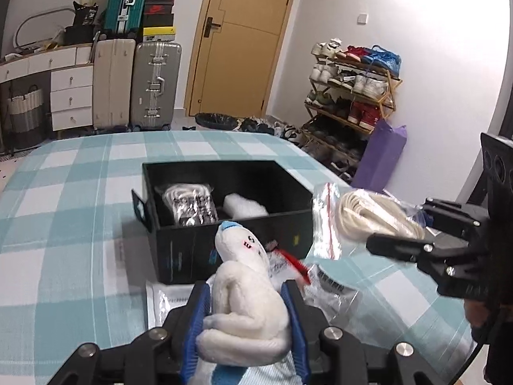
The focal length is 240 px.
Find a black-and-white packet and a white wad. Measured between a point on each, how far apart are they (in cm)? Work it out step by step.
Black-and-white packet: at (191, 206), depth ≈ 25.9 cm
White wad: at (246, 208), depth ≈ 30.5 cm
Offset across the image ≈ 6.0 cm
Depth offset = 30.5 - 25.9 = 4.6 cm
Total distance = sqrt(offset across the image^2 + depth offset^2) = sqrt(6.0^2 + 4.6^2) = 7.6 cm
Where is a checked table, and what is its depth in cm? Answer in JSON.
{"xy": [50, 270], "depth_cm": 18.8}
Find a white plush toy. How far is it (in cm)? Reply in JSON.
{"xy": [244, 298], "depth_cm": 9.6}
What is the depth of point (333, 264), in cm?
29.3
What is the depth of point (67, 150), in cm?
39.4
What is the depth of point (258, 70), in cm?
220.5
